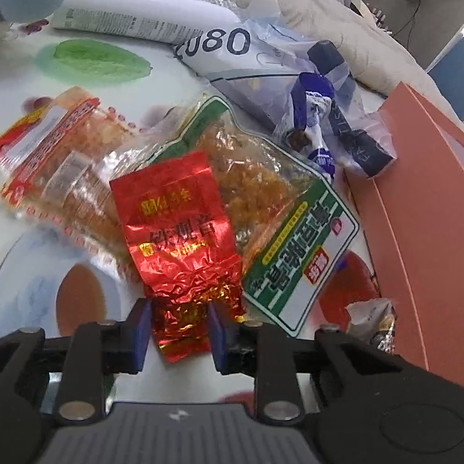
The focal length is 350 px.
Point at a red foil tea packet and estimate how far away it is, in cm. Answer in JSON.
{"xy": [179, 235], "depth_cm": 17.1}
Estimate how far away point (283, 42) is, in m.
0.28
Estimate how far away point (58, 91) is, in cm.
24.7
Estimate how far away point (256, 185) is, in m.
0.21
